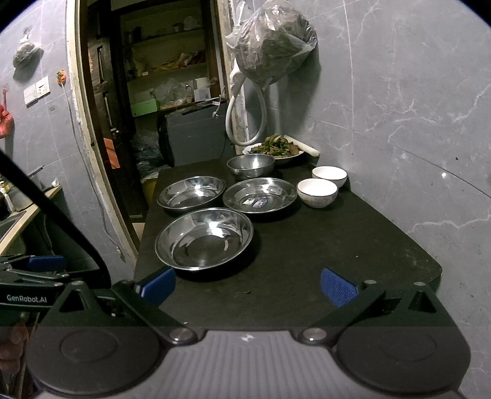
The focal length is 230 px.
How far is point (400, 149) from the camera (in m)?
0.331
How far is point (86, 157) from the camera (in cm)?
85.6
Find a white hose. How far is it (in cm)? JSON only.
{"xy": [236, 90], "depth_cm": 79.3}
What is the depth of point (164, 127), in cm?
178.5
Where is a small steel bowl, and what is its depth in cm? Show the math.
Pixel: (190, 194)
Edge pixels: (159, 204), (225, 183)
Size in pixels = √((225 - 159)² + (204 - 183)²) = 69 px
Actual size ≈ 16.6 cm
Depth = focal length · actual size / size in pixels = 230 · 16.6 / 69 = 55.3 cm
